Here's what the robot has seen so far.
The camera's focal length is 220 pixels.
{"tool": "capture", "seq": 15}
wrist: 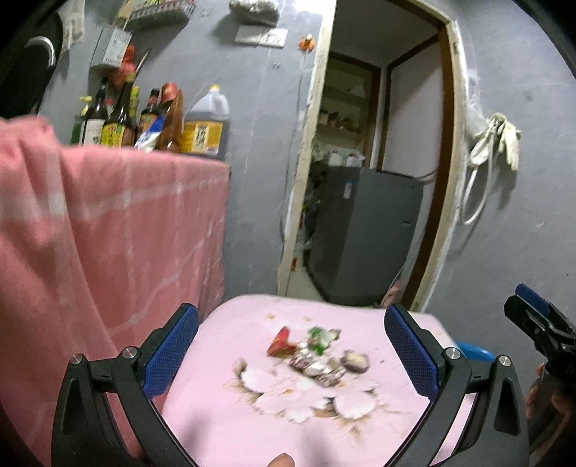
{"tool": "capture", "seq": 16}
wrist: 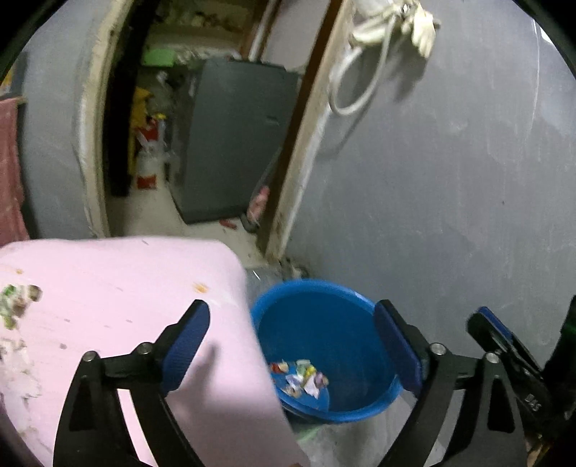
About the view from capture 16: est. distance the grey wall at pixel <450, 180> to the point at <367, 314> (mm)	415
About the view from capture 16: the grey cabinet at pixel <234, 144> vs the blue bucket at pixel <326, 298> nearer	blue bucket
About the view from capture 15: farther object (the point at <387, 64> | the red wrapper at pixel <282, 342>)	point at <387, 64>
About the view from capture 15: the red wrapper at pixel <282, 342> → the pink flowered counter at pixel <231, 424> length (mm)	131
